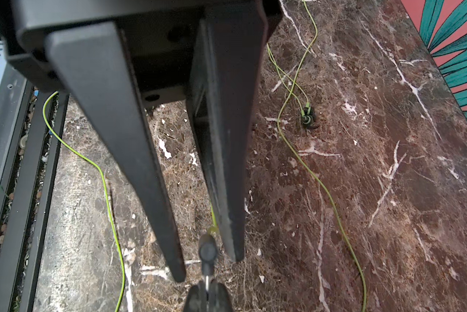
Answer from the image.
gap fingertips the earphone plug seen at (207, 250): 0.020 m
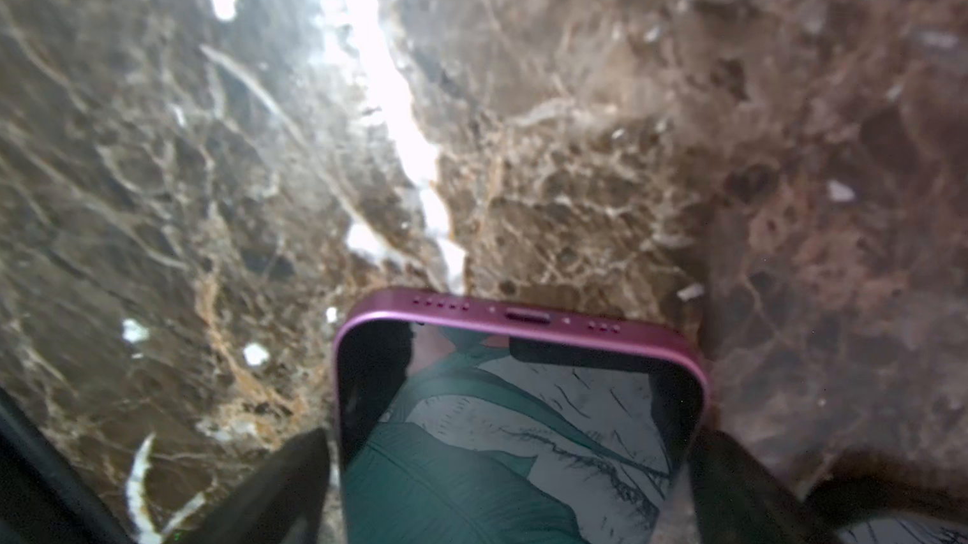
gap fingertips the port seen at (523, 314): 0.036 m
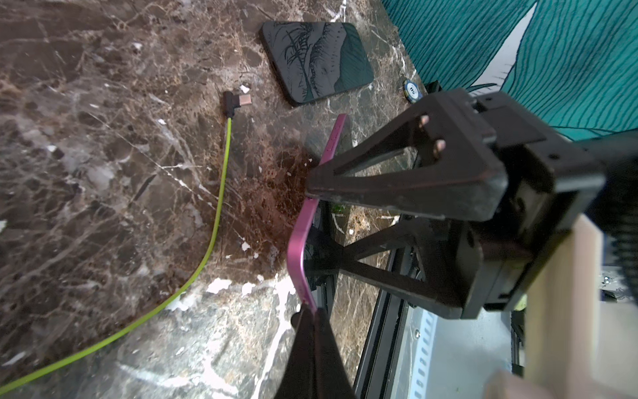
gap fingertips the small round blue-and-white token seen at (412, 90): 0.384 m
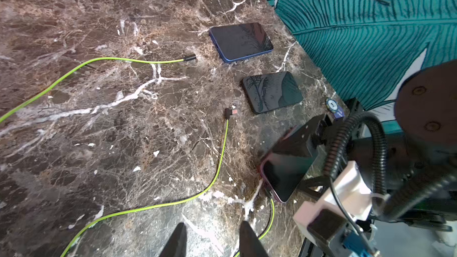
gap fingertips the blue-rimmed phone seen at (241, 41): 0.341 m
